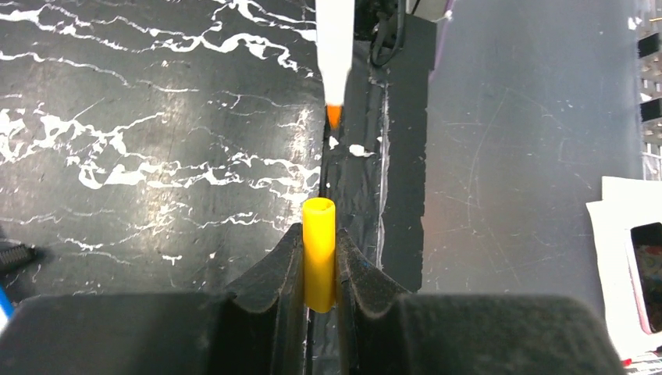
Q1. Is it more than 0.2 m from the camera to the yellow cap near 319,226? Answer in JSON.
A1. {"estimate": false}

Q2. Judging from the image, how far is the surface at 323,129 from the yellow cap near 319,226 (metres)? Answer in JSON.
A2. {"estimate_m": 0.259}

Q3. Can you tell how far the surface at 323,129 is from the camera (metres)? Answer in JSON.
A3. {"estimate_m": 0.360}

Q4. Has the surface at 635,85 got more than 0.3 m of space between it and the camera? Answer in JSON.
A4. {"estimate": true}

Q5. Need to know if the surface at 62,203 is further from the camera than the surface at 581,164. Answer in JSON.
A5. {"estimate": false}

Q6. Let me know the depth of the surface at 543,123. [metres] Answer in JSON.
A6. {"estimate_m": 0.459}

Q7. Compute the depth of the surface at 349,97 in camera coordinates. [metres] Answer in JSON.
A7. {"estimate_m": 0.374}

